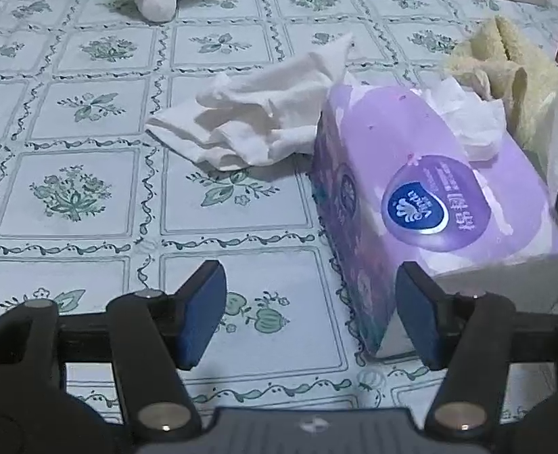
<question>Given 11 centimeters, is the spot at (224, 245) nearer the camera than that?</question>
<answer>No</answer>
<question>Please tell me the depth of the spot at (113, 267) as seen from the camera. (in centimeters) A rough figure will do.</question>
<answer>25 centimeters</answer>
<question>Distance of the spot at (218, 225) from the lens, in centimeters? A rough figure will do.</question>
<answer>27 centimeters</answer>
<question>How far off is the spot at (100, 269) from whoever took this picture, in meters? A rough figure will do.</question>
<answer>0.25 meters</answer>
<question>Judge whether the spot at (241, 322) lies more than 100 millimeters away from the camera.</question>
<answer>Yes</answer>
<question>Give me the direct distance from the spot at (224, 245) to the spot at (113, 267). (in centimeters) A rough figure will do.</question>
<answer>6 centimeters</answer>
